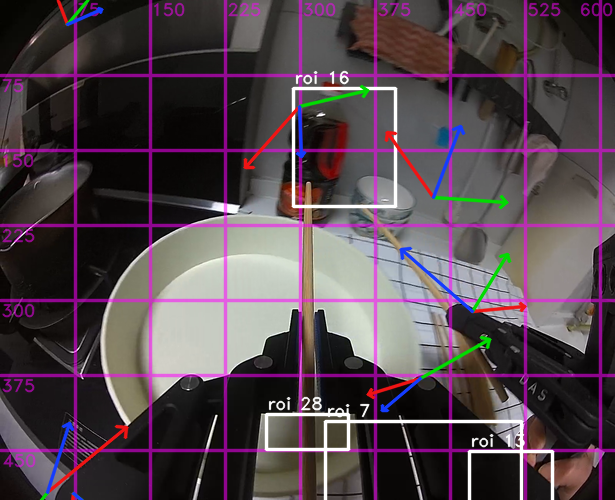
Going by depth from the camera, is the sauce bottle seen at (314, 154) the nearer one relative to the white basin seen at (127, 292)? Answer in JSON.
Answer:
{"value": false}
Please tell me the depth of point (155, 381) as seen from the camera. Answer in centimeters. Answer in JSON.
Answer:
{"value_cm": 16.3}
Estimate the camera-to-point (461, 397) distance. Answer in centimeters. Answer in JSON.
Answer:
{"value_cm": 22.7}
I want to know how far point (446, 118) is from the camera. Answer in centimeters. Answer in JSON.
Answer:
{"value_cm": 35.8}
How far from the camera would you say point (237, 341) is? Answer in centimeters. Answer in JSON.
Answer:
{"value_cm": 22.0}
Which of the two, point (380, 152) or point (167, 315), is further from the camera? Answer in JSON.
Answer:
{"value": "point (380, 152)"}
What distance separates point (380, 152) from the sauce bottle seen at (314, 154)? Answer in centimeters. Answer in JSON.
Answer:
{"value_cm": 16.8}
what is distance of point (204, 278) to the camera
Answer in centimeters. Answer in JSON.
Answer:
{"value_cm": 26.8}
